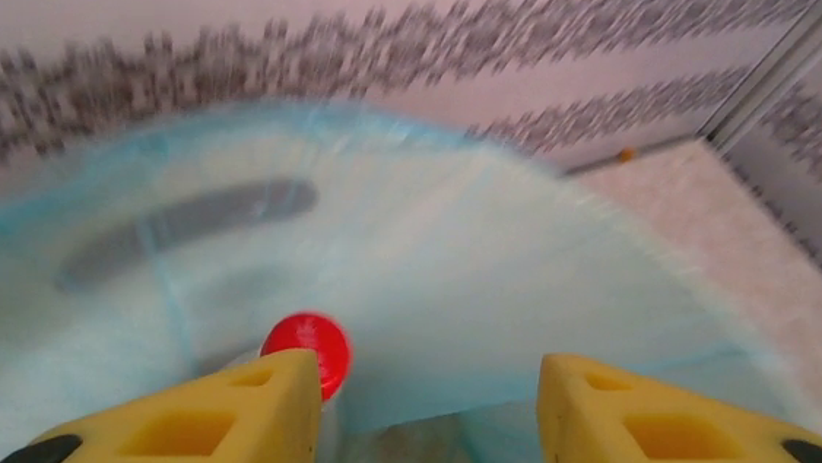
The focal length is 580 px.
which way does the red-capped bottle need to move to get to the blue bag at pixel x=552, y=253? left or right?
Right

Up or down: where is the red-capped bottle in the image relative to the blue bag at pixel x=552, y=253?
Down

